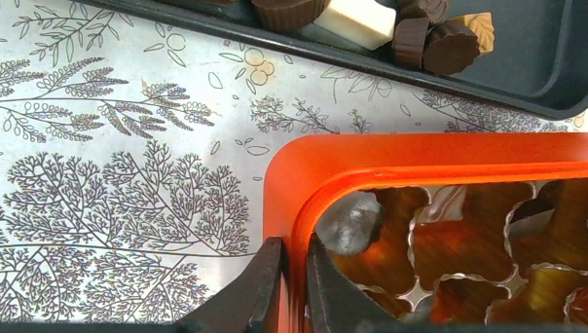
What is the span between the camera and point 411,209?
7.34 inches

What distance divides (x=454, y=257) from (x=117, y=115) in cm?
16.7

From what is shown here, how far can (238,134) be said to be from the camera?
206mm

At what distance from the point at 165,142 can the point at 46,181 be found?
5.3 cm

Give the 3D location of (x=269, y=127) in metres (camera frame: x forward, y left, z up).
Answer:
(0.211, 0.012, 0.019)

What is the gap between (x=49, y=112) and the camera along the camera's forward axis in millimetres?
181

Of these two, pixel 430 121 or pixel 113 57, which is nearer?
pixel 113 57

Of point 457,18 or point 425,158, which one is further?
point 457,18

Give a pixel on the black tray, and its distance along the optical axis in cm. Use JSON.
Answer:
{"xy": [568, 61], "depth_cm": 26.2}

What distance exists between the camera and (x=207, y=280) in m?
0.204

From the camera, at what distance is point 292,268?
126mm

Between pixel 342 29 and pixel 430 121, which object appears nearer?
pixel 342 29

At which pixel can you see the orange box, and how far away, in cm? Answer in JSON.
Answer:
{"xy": [470, 154], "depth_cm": 14.6}

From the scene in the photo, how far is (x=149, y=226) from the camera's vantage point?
19.5cm

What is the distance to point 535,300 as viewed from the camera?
208 mm

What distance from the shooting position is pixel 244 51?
206mm

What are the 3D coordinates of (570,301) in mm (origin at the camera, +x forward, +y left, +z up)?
(206, -141, -69)

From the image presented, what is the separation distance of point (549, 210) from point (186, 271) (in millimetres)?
180

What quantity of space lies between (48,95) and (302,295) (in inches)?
5.50
